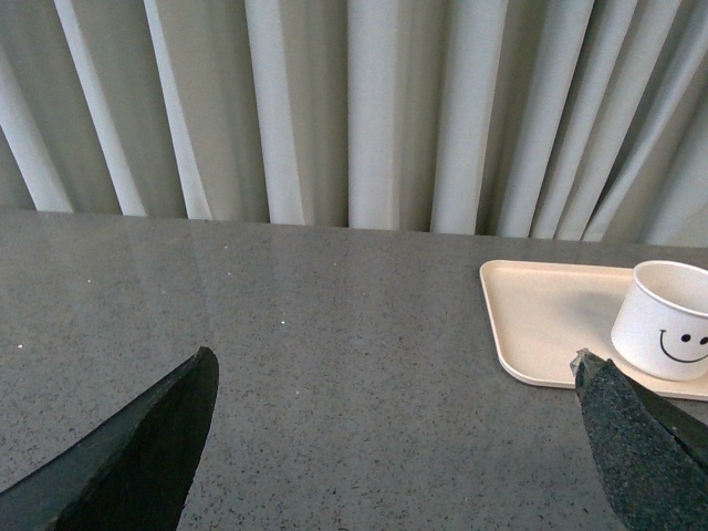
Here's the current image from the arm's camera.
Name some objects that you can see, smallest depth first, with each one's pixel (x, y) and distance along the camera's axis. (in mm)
- white smiley face mug: [660, 328], 391 mm
- beige plastic tray: [541, 314], 513 mm

